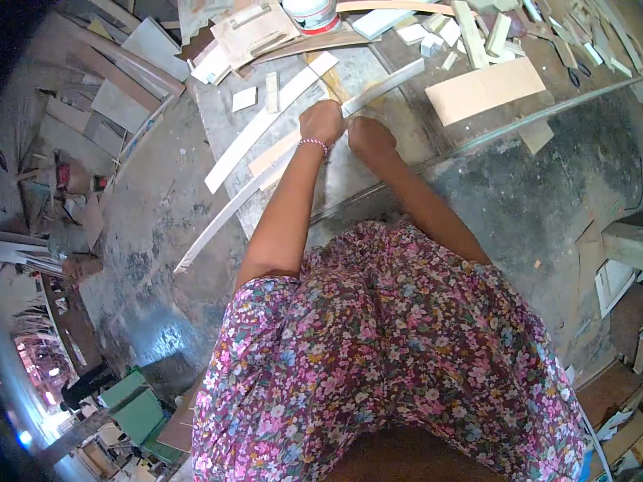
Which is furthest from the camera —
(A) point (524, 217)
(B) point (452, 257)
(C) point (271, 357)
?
(A) point (524, 217)

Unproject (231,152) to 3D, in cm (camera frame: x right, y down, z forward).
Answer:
(-21.5, -20.3, 52.3)

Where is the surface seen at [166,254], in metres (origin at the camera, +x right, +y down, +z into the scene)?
(-1.426, 0.123, 1.933)

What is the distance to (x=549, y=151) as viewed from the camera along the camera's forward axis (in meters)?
0.977

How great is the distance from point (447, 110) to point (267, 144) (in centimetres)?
36.9

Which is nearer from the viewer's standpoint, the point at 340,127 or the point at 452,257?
the point at 452,257

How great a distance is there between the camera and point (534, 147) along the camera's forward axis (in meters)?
1.000

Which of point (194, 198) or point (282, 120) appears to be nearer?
point (282, 120)

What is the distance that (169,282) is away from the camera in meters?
1.992

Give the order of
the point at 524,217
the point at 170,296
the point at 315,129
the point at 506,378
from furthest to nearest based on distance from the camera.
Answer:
the point at 170,296, the point at 524,217, the point at 315,129, the point at 506,378

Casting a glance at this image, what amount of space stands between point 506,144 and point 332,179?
1287 millimetres

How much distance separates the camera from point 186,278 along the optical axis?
1.876 metres

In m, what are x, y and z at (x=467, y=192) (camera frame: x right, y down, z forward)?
(0.779, -0.264, 1.141)

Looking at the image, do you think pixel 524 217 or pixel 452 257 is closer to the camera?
pixel 452 257

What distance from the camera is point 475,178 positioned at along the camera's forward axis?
1.129m

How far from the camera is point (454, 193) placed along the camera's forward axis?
3.800ft

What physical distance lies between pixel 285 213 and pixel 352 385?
0.636 feet

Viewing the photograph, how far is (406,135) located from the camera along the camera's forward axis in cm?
41.6

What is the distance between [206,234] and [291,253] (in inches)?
12.74

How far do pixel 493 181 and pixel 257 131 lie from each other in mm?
1242

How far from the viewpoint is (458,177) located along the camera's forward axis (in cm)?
114.3

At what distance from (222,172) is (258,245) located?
35.8 cm

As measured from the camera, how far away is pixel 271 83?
463 mm
